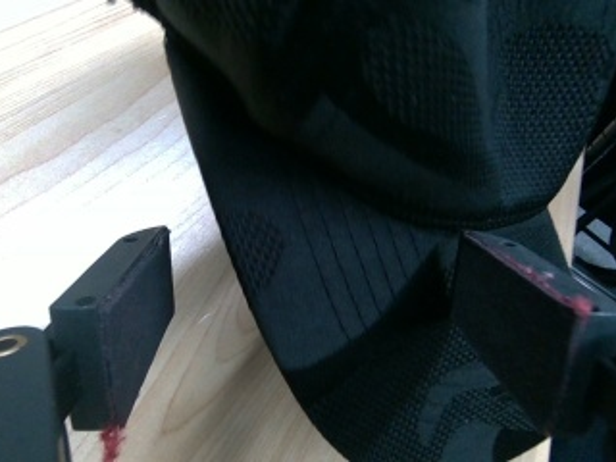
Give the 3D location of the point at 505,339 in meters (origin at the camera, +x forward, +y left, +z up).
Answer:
(0.080, -0.036, -0.020)

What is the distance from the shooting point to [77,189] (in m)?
0.17

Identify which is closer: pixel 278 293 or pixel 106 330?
pixel 106 330

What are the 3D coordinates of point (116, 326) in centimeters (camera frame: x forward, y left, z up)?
(6.6, 3.1, -1.6)

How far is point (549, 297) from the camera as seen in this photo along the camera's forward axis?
6.9cm

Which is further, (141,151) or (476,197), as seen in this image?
(141,151)

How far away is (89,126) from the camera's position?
191mm

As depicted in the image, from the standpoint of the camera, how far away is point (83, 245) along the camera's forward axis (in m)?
0.16

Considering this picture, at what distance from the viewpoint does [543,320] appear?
7.1cm

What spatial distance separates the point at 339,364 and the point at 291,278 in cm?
2.8

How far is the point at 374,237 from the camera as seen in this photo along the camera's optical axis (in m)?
0.12

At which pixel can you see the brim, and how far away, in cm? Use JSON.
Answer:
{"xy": [316, 260], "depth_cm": 11.2}

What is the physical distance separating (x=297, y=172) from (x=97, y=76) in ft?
0.53

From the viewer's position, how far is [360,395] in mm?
117

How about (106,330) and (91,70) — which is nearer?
(106,330)

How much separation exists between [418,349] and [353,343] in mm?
19

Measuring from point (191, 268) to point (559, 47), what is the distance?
0.473ft

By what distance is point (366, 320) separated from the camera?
116mm
